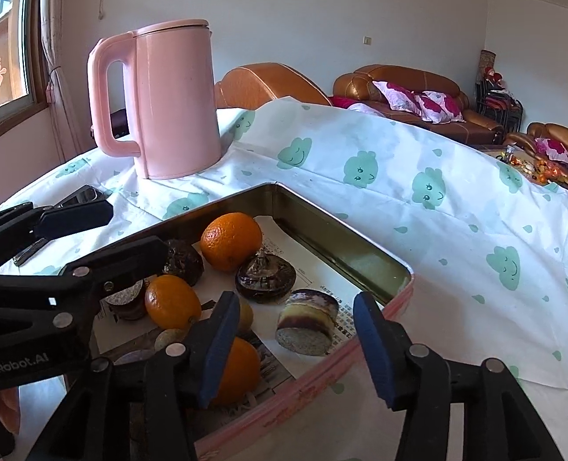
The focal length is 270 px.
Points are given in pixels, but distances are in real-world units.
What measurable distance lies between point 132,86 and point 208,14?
2.123 metres

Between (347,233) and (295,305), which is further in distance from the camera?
(347,233)

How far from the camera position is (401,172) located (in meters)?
0.319

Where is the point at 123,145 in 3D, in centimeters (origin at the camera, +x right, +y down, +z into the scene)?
(-21.4, -11.2, 30.0)

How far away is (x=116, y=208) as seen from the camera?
0.909 ft

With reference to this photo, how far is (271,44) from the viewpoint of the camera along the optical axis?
197.5 centimetres

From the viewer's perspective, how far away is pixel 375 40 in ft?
7.383

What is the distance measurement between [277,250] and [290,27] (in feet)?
8.239

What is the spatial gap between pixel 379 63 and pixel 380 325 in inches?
124.85

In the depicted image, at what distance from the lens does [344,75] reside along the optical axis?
92.09 inches

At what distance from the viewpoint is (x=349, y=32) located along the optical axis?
212.1 centimetres

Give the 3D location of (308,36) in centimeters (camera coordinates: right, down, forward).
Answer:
(20.6, -180.5, 203.5)

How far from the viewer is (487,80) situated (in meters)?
2.625

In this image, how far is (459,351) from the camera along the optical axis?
146 mm

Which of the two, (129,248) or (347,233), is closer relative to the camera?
(129,248)

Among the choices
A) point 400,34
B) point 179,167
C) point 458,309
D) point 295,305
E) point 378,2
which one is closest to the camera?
point 295,305

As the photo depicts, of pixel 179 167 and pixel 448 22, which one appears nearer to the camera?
pixel 179 167

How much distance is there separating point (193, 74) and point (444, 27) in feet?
12.909

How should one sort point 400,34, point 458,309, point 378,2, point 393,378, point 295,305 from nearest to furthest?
point 393,378, point 295,305, point 458,309, point 378,2, point 400,34

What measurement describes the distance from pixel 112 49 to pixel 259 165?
253 millimetres

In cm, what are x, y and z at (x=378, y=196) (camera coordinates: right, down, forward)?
(11.2, -4.1, 30.6)

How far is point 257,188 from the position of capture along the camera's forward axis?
22.8 cm

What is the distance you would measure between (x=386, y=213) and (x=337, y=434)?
0.224 metres
